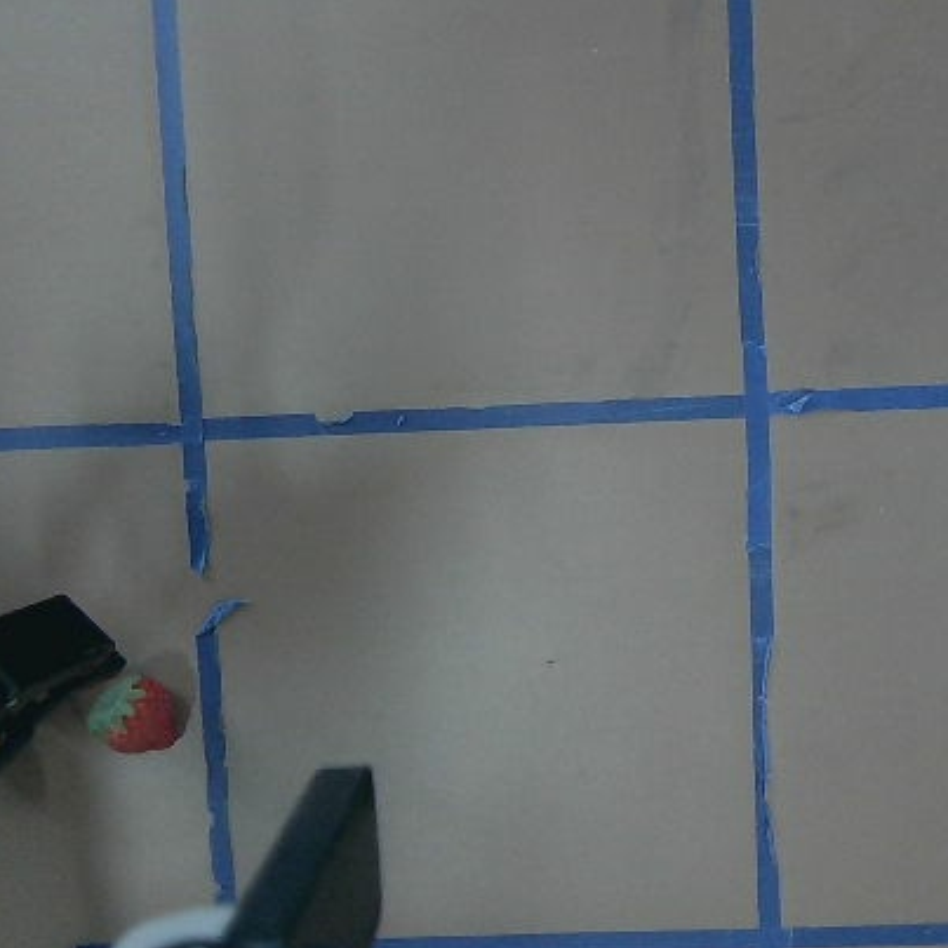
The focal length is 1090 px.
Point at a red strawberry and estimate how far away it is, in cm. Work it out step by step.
Location: (132, 713)
Edge pixels: (134, 676), (134, 751)
Size in the image = 751 - 676 = 75 px
Physical size: about 3.1 cm
Distance from the camera = focal length * physical size / size in the image = 1090 * 3.1 / 75 = 45.1 cm
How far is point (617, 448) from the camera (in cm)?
47.0
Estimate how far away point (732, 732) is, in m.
0.48
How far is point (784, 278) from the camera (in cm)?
46.3
